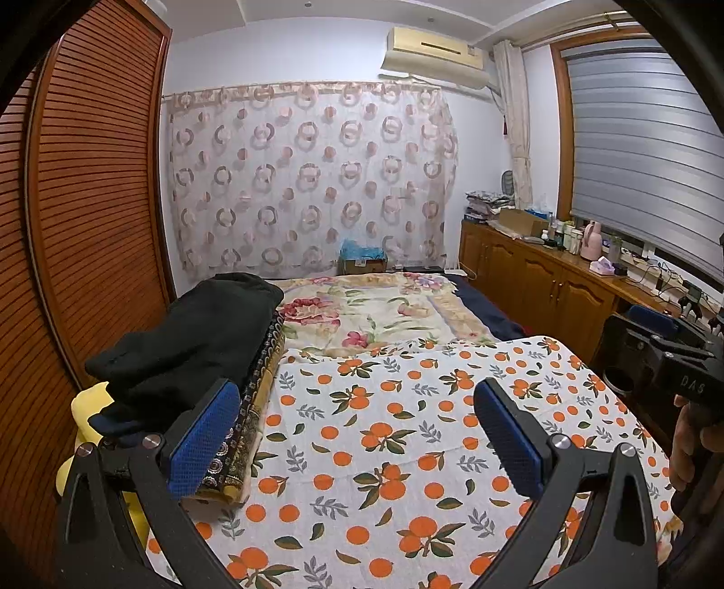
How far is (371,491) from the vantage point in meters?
0.242

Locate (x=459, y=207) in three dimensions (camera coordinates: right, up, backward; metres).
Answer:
(0.887, 0.842, -2.187)

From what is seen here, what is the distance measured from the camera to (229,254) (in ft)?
6.688

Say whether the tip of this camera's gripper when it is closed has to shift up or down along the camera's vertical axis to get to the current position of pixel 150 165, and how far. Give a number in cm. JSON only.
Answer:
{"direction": "up", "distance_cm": 63.6}

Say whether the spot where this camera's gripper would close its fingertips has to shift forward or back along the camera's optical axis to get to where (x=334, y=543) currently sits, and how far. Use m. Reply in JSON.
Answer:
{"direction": "forward", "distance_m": 0.057}

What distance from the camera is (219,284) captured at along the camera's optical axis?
1.019ft

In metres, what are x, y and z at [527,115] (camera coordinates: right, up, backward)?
(1.402, 1.547, -1.562)

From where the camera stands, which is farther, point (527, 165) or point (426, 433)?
point (527, 165)

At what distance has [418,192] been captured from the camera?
2070 mm

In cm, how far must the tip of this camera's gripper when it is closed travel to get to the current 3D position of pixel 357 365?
30.5

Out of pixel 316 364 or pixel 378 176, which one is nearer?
pixel 316 364

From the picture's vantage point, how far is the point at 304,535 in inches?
7.59

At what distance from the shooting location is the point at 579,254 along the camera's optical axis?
136.2 cm

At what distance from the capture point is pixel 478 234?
207.2 centimetres

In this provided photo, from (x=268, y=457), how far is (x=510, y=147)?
8.346ft

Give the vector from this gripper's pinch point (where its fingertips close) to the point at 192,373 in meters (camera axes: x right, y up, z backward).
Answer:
(-0.144, -0.024, -0.082)

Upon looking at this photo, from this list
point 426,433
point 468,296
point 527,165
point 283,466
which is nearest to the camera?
point 283,466

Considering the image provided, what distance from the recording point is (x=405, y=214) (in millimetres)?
2140

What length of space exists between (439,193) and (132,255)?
2123mm

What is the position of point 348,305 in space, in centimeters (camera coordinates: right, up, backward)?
(-3.0, 0.3, -123.2)

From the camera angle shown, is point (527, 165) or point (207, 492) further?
point (527, 165)

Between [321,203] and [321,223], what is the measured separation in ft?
0.510

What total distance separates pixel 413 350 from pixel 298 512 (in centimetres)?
59.2

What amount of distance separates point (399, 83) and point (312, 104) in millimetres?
713

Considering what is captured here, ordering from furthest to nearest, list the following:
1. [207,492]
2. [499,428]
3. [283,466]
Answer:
[283,466] → [207,492] → [499,428]

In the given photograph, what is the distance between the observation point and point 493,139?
1.962 m

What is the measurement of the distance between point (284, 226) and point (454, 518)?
2098 mm
